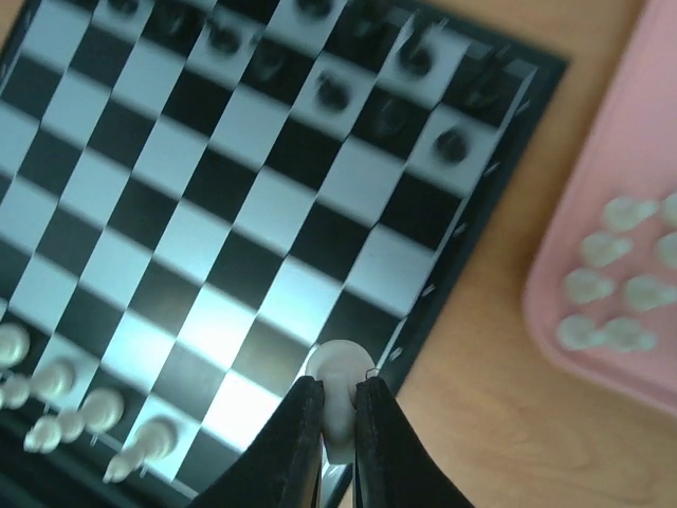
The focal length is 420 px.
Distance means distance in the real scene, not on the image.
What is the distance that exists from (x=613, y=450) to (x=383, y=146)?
184 millimetres

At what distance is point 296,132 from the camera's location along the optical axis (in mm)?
209

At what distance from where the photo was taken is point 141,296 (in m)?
0.216

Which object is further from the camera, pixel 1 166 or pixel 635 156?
pixel 1 166

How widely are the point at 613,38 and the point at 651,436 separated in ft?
0.641

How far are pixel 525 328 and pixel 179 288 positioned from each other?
0.177 m

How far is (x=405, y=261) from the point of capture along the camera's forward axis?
0.654 feet

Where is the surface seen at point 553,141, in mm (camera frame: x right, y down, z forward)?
(108, -57, 208)

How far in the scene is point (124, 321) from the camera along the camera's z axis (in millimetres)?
217

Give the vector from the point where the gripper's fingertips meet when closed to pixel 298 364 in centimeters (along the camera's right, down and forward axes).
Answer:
(-2.1, 2.1, 10.9)

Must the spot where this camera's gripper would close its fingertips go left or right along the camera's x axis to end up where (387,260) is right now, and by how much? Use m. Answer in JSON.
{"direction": "right", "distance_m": 0.022}

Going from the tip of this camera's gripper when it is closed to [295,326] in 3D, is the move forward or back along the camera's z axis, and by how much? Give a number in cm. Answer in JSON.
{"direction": "forward", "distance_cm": 10.9}

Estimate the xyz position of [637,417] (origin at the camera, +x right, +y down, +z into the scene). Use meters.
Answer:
(0.143, 0.079, 0.196)

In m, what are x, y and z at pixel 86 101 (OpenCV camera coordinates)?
(-0.140, -0.084, 0.227)

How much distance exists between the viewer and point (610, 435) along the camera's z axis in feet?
0.648

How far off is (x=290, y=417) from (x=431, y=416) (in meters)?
0.162

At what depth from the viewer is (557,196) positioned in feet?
0.675

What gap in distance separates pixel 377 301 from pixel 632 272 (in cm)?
12.4

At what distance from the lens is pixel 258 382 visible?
8.11 inches

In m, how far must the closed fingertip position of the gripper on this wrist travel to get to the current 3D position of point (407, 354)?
0.110

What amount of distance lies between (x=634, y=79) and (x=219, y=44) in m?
0.210

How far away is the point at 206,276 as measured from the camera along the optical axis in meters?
0.212

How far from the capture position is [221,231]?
212mm
